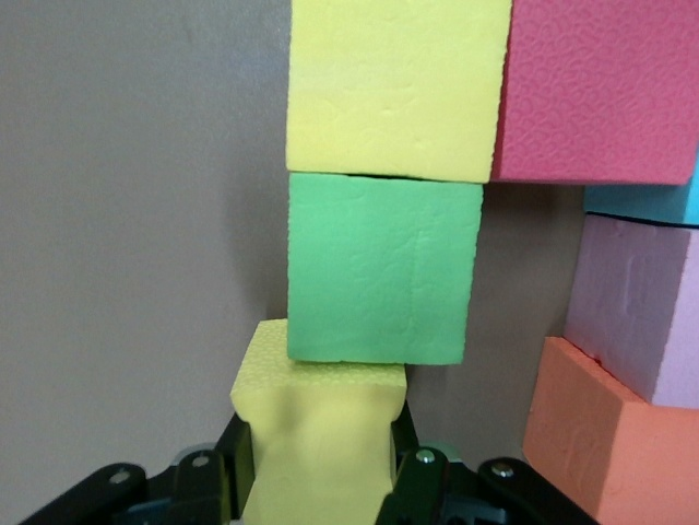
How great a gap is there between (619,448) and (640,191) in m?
0.09

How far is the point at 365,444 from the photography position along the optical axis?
0.13 metres

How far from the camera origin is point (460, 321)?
0.14 m

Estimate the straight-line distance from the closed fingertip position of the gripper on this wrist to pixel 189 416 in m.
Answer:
0.09

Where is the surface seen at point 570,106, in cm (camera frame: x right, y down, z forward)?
(6.5, -4.7, 12.5)

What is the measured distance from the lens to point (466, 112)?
4.81 inches

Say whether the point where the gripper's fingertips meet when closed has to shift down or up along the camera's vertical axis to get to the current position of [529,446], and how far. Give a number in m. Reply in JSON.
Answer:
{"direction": "down", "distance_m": 0.031}

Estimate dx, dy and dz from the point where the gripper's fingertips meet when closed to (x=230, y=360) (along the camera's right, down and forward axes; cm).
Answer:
(-4.8, -1.3, 4.0)

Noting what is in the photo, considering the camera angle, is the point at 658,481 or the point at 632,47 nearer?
the point at 632,47

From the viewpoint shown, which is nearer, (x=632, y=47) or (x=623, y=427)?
(x=632, y=47)

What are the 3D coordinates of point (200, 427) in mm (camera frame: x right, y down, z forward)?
(-76, 82, 211)

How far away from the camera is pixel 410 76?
0.393 ft

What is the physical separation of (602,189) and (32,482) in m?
0.31

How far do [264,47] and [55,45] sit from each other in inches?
3.43

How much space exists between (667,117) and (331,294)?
115mm

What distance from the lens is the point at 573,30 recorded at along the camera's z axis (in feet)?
0.39

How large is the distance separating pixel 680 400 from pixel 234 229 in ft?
0.60

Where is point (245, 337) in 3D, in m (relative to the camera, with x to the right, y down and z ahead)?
(-0.051, 0.035, 0.201)

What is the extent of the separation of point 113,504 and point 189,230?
11.9cm

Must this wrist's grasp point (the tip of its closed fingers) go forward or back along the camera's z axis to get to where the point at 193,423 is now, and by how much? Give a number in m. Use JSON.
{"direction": "forward", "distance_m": 0.047}

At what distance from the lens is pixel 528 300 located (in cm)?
19.9

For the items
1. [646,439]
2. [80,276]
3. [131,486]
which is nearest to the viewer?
[131,486]

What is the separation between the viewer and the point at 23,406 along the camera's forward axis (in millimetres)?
207

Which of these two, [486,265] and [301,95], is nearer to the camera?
[301,95]

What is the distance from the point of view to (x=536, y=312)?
0.20 metres

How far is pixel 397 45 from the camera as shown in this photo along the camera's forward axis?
118mm

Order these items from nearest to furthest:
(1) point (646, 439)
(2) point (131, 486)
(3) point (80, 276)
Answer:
(2) point (131, 486) → (1) point (646, 439) → (3) point (80, 276)
